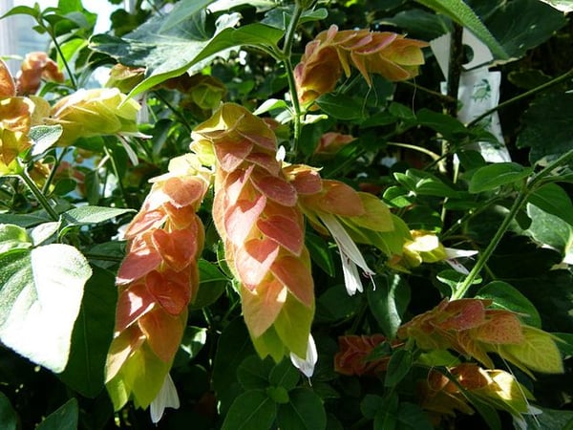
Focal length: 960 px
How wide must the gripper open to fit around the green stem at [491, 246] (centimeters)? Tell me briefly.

The breadth of the green stem at [491, 246] is about 0.2cm.

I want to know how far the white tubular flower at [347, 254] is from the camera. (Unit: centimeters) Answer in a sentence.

The white tubular flower at [347, 254] is at a depth of 27.8cm.

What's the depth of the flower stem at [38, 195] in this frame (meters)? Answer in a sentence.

Looking through the camera, the flower stem at [38, 195] is about 0.305m away.

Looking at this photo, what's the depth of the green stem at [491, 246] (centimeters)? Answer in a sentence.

The distance from the camera to the green stem at [491, 246] is 29.7cm.

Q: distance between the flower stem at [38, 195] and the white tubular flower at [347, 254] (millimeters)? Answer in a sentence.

As the crow flies, the flower stem at [38, 195] to the white tubular flower at [347, 254] is 101mm.

